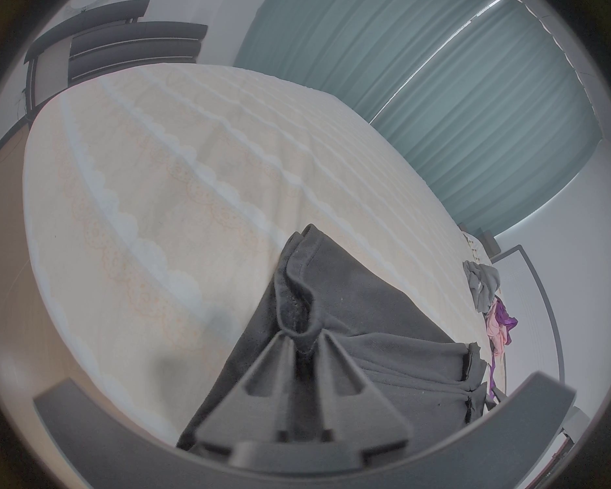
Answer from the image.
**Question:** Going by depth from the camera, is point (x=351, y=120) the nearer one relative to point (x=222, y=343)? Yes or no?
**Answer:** No.

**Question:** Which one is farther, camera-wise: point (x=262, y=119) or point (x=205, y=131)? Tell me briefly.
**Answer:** Point (x=262, y=119), it's more distant.

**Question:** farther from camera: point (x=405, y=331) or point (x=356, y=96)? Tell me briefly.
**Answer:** point (x=356, y=96)

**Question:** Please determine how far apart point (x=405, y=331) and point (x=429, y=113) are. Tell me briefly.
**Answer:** About 166.0 cm.

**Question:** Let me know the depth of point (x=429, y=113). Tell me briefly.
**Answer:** I'd say 95.0 cm.

